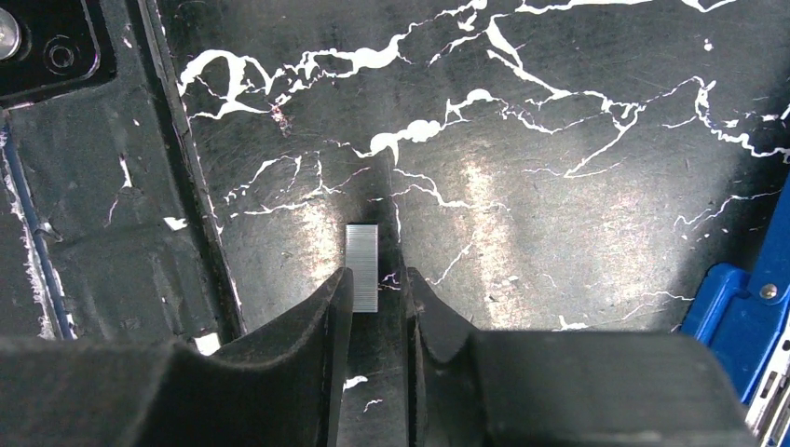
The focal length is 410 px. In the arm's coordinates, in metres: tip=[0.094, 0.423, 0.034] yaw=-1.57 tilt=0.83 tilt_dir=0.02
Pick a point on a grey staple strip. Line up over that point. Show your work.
Grey staple strip: pixel (360, 233)
Spot straight below the gripper: (376, 269)
Offset right in the picture ≈ -0.006 m
Offset up in the picture ≈ 0.015 m
Picture right, in the arm's axes = (cos(yaw), sin(yaw)) = (cos(-1.57), sin(-1.57)) = (0.001, -1.000)
Picture up, in the arm's axes = (-sin(yaw), cos(yaw)) = (1.000, 0.001)
Move = offset right × picture right + offset up × picture up = -0.006 × (0.001, -1.000) + 0.015 × (1.000, 0.001) = (0.015, 0.006) m
Target = tip + move = (0.094, 0.423) + (0.015, 0.006) = (0.109, 0.429) m
Distance to move = √(0.015² + 0.006²) = 0.016 m
Lined up before the move (within 0.02 m)? 0.016 < 0.02, so yes
